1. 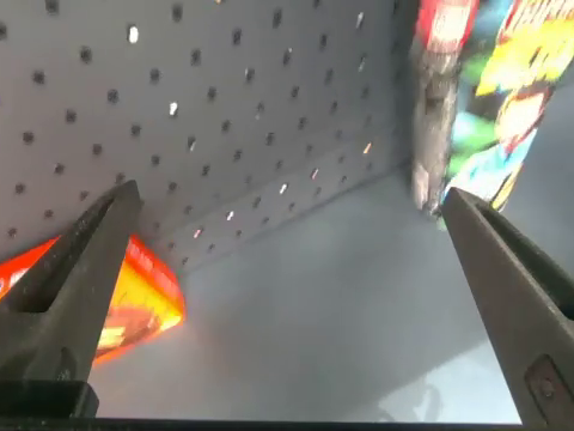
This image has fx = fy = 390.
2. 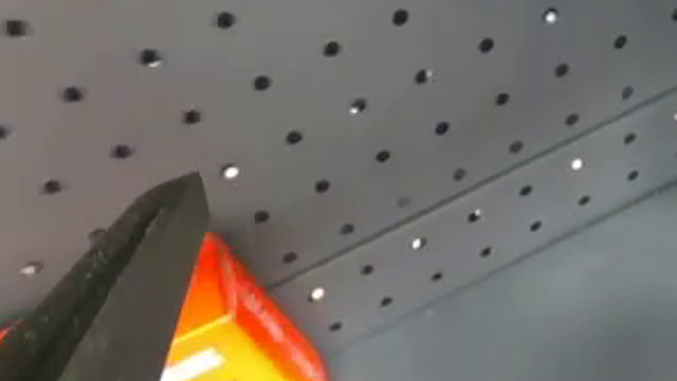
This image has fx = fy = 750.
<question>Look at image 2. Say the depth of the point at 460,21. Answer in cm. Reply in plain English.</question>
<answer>Approximately 25.4 centimeters.</answer>
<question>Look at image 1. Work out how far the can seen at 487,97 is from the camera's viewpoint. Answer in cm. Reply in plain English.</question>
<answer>Roughly 22.4 centimeters.</answer>
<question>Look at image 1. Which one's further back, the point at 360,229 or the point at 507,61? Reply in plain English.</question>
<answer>The point at 360,229 is the farther one.</answer>
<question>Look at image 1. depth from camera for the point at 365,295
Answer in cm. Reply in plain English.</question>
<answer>About 27.6 centimeters.</answer>
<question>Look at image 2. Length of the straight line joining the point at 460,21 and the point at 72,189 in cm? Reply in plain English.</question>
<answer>My estimate is 13.7 centimeters.</answer>
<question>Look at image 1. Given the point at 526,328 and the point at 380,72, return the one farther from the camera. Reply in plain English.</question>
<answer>The point at 380,72, it's more distant.</answer>
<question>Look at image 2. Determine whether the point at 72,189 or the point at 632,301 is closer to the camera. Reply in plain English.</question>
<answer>Going with the point at 72,189.</answer>
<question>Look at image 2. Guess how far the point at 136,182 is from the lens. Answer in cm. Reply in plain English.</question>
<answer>25.8 centimeters, roughly.</answer>
